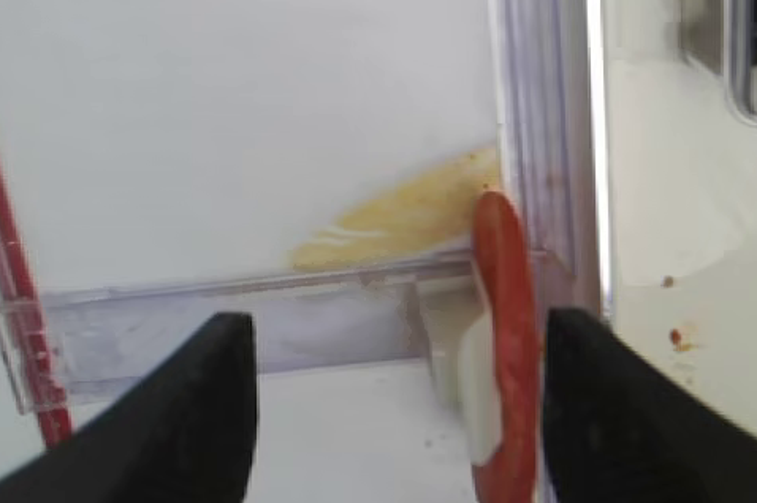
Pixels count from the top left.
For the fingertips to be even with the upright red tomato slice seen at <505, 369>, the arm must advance 7 cm.
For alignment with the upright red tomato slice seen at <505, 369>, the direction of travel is right.
